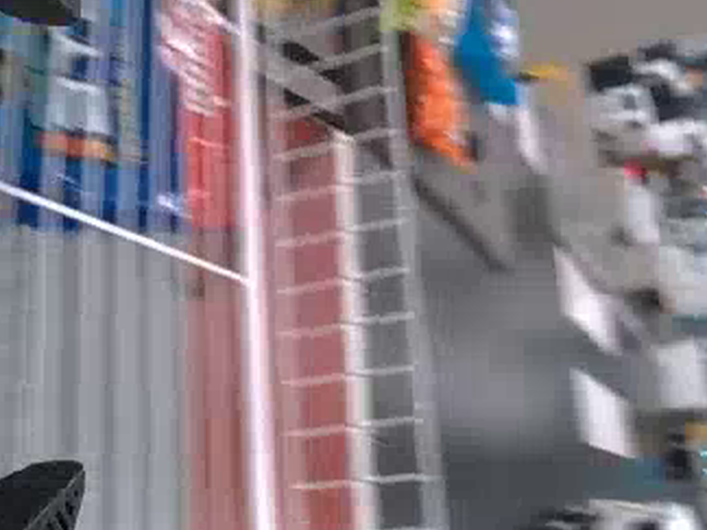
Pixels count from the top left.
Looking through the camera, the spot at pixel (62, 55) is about 18 inches away.
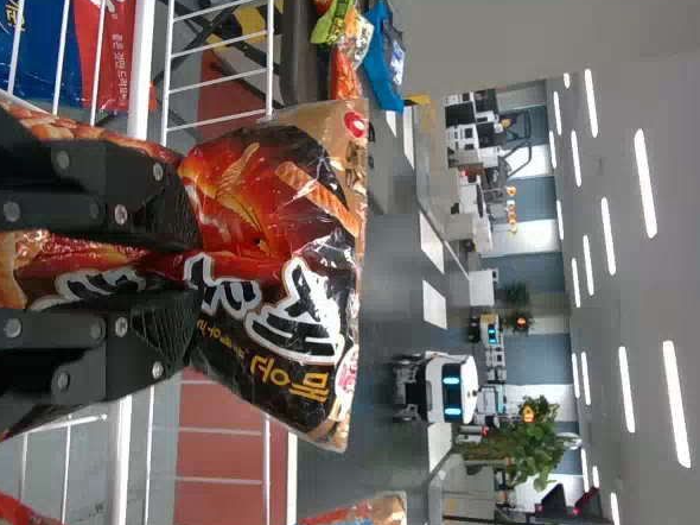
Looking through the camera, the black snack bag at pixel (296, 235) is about 6 inches away.
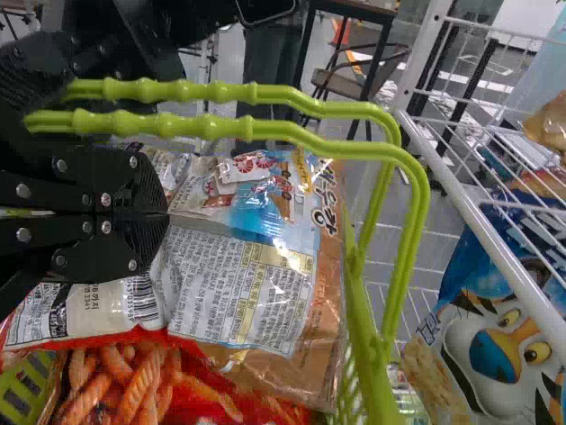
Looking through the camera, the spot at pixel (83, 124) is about 6 inches away.
